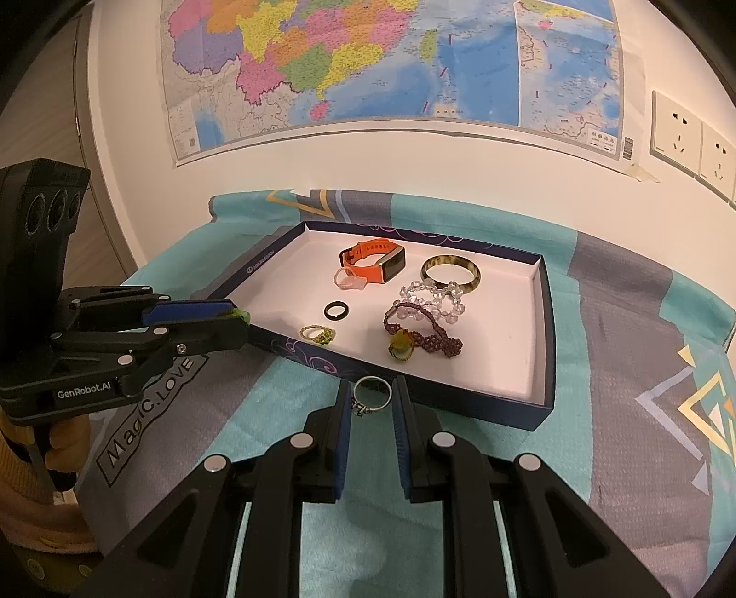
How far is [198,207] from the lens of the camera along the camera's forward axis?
1.990ft

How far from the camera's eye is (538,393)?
0.17 meters

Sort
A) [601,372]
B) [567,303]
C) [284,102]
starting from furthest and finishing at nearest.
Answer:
1. [284,102]
2. [567,303]
3. [601,372]

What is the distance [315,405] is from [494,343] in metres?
0.15

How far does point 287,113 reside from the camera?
1.154ft

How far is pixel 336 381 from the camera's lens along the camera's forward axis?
7.96 inches

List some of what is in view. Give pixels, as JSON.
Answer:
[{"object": "silver ring", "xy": [359, 407]}, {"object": "maroon braided bracelet", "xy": [400, 345]}, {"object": "yellow-green ring", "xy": [322, 336]}, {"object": "pink ring", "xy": [350, 281]}, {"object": "mottled bangle", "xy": [476, 281]}, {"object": "map", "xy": [368, 60]}]

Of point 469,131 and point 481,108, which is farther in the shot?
point 469,131

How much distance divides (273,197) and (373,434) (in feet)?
1.44

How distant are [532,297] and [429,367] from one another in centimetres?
14.1

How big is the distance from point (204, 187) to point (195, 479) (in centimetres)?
70.8

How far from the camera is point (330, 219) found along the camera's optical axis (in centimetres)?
43.1

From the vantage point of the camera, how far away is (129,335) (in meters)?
0.09

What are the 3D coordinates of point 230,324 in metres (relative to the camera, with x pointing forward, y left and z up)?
(0.135, 0.073, -0.003)

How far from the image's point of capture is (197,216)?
2.079 ft

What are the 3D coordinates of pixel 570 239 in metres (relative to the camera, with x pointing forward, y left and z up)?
(0.276, -0.247, 0.097)

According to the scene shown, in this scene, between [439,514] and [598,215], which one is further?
[598,215]

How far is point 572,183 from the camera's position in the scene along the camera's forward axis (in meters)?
0.25
